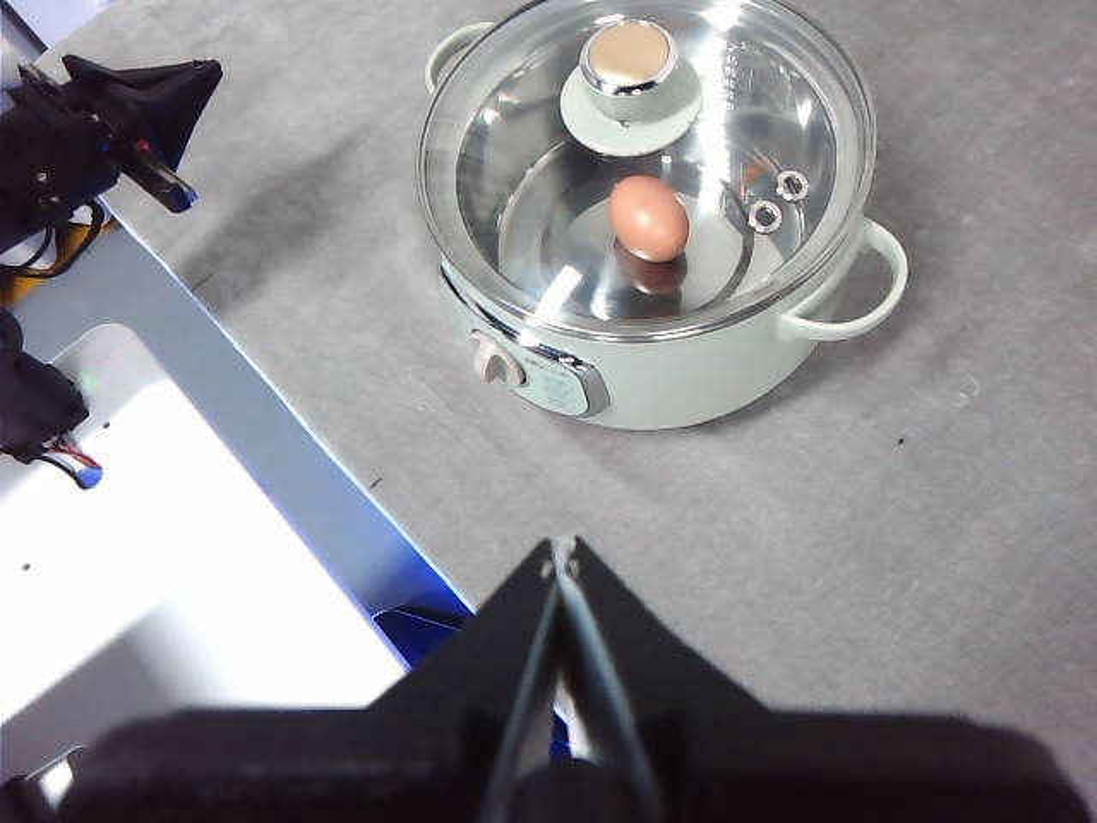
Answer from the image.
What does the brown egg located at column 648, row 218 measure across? About 1.6 inches.
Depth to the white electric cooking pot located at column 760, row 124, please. About 18.4 inches.
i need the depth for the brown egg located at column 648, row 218 About 18.0 inches.
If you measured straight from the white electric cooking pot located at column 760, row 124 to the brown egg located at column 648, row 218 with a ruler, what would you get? About 3.5 inches.
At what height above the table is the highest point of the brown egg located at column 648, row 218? About 3.4 inches.
